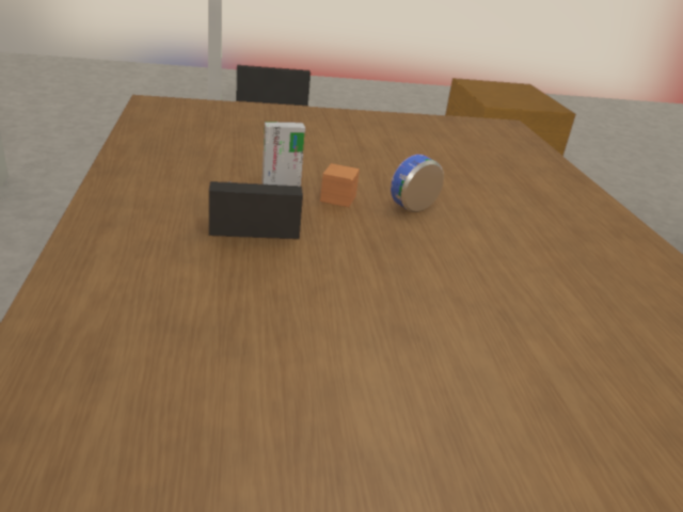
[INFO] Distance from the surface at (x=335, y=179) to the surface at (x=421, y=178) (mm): 128
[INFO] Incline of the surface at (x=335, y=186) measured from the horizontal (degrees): 90
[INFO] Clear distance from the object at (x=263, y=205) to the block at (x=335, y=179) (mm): 104
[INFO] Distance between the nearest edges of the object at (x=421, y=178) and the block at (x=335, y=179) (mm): 55
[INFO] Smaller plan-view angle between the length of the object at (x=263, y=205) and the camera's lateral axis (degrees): 7
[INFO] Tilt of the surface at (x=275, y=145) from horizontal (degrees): 90
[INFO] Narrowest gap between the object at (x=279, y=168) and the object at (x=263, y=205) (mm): 102
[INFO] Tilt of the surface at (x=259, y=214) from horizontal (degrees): 90
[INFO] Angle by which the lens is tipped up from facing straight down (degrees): 60
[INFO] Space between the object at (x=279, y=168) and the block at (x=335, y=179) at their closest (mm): 34
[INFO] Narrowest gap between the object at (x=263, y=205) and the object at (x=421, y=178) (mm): 162
